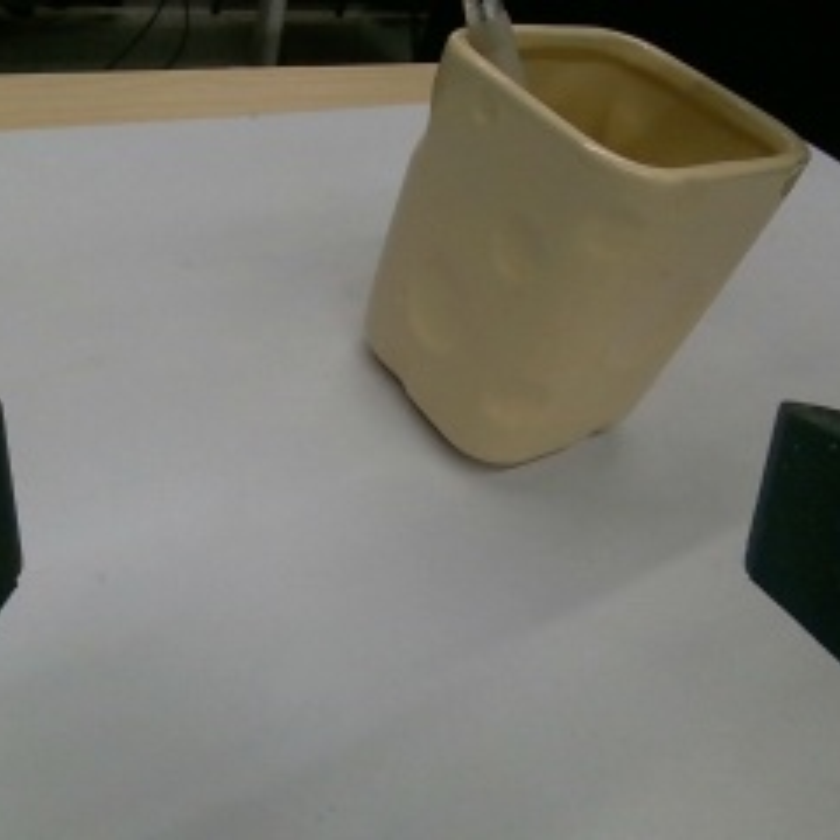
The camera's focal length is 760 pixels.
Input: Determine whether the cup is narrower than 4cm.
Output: No.
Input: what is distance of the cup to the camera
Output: The cup sits about 17.4cm away.
